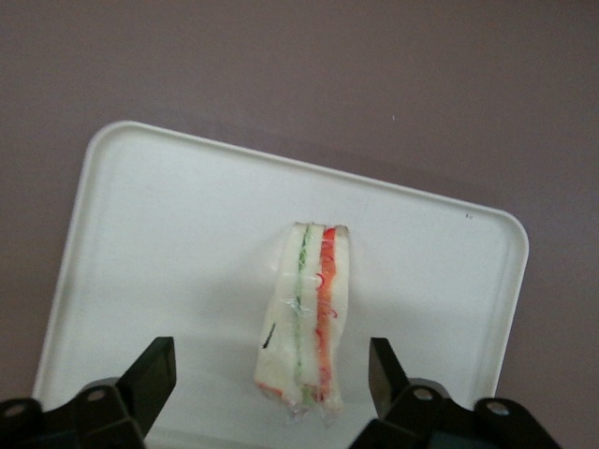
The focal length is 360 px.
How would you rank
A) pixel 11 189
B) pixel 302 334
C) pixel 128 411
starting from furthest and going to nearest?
pixel 11 189
pixel 302 334
pixel 128 411

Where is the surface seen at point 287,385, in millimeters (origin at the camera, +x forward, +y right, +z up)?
(259, -10, -112)

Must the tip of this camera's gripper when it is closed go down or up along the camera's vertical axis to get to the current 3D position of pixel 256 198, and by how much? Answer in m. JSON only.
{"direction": "up", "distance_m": 0.078}

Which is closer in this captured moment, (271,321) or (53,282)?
(271,321)

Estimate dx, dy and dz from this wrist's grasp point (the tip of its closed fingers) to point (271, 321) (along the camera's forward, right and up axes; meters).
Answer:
(0.108, -0.010, -0.016)

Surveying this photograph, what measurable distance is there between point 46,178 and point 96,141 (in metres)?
0.05

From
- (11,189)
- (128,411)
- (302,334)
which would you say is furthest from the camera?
(11,189)

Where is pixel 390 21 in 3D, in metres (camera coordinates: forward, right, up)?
(0.313, 0.077, 0.180)

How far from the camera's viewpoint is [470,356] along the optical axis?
12.67 inches

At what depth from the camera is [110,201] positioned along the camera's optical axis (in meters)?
0.30

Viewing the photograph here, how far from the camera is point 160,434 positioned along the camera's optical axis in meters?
0.30

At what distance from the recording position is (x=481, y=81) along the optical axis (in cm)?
31.9

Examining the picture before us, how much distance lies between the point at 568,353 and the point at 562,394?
1.49 inches

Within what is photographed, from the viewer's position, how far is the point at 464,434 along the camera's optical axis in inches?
3.85

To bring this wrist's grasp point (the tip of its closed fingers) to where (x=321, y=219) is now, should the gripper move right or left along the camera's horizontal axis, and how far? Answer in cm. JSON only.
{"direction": "right", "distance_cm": 2.9}

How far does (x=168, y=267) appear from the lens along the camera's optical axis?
0.986ft

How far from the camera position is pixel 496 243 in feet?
1.05

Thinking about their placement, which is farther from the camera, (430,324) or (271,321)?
(430,324)

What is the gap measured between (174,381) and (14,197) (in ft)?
0.81

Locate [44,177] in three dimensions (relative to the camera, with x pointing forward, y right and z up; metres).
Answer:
(0.295, -0.211, 0.043)

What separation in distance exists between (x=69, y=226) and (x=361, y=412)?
0.951ft

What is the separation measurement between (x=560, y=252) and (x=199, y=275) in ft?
1.05

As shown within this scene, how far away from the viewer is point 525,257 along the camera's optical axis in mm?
321

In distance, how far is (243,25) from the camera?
11.98 inches

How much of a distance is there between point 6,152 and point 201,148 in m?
0.16

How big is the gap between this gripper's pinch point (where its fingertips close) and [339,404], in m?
0.13

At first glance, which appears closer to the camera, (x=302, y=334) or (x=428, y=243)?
(x=302, y=334)
